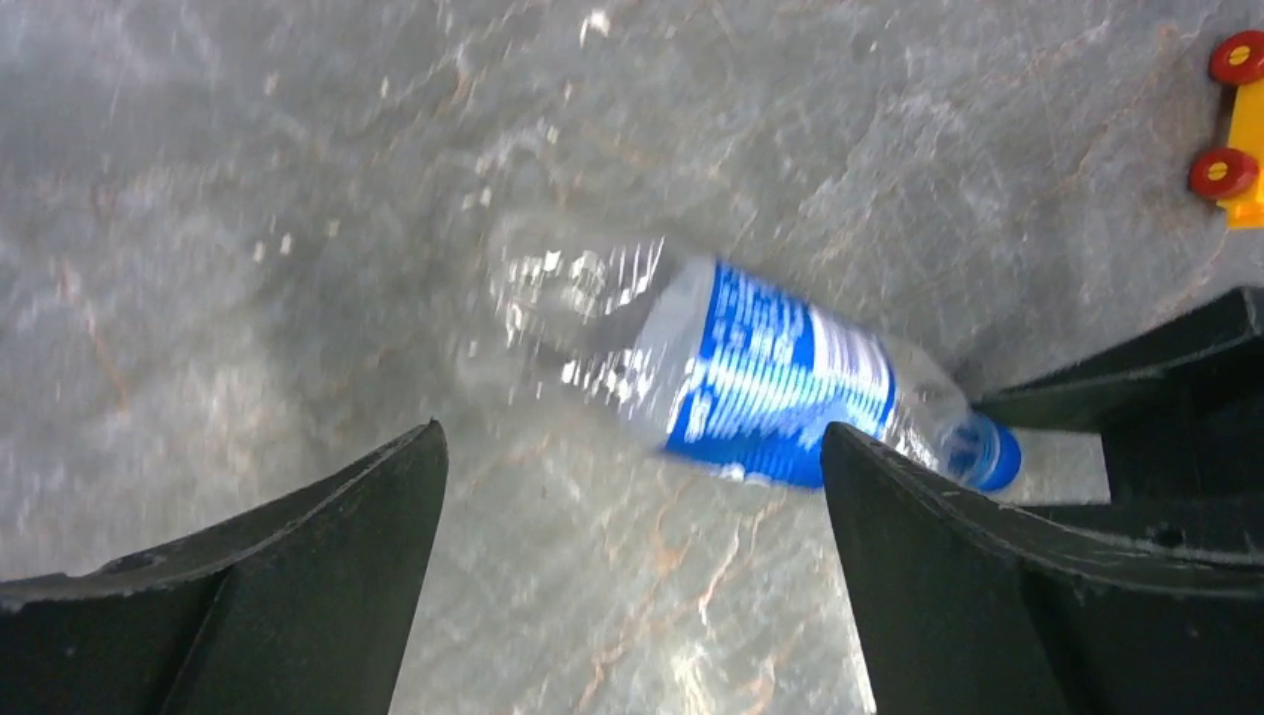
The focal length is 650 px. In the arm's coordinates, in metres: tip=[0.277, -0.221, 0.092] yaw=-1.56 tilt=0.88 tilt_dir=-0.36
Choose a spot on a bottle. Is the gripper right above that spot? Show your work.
Bottle: at (670, 341)
Going straight down, the gripper lands at: (539, 395)
Gap right in the picture ≈ 0.026 m
Gap up in the picture ≈ 0.020 m
Picture right, in the arm's axes = (cos(yaw), sin(yaw)) = (cos(-1.56), sin(-1.56)) = (0.011, -1.000)
Picture up, in the arm's axes = (-sin(yaw), cos(yaw)) = (1.000, 0.011)
Move = gap right × picture right + gap up × picture up = 0.026 × (0.011, -1.000) + 0.020 × (1.000, 0.011) = (0.020, -0.026) m
New position = tip + move = (0.277, -0.221) + (0.020, -0.026) = (0.297, -0.247) m
Length of the move = √(0.020² + (-0.026)²) = 0.033 m
Lined up (within 0.02 m)? 0.033 ≥ 0.02, so no
